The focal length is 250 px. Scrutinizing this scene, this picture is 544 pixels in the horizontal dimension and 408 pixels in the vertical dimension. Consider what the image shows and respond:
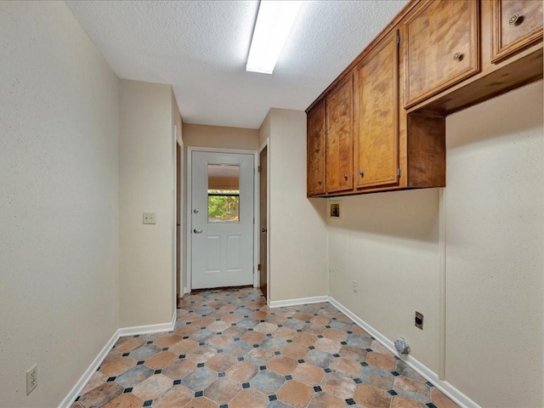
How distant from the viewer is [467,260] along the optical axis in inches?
57.3

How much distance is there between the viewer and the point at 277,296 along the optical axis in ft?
9.81

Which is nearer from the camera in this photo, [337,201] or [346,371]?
[346,371]

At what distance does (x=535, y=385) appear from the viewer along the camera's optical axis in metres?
1.15

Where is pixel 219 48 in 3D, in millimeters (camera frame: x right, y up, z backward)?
(-387, 1156, -1842)

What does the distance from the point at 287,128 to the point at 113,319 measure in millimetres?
2656

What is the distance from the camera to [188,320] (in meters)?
2.64

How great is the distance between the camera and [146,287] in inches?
93.1

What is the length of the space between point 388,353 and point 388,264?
703mm

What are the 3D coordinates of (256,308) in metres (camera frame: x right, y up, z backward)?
(-0.19, -1.24, -2.94)

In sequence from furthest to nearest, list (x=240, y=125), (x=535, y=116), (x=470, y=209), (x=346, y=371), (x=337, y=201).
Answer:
(x=240, y=125), (x=337, y=201), (x=346, y=371), (x=470, y=209), (x=535, y=116)

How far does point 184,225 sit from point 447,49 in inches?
127

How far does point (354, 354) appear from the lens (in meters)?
2.01

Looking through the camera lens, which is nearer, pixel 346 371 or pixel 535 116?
pixel 535 116

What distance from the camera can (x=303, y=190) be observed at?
10.1ft

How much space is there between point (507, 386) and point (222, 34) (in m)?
2.63

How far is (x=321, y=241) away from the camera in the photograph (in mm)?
3139

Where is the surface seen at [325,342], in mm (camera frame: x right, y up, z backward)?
(475, -1222, -2186)

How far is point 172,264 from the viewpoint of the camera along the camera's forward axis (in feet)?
8.29

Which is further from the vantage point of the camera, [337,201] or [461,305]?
[337,201]

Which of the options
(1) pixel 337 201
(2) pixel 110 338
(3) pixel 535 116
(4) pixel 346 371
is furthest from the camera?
(1) pixel 337 201

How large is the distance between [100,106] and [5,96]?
955 millimetres

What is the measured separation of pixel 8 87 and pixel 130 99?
1336 mm
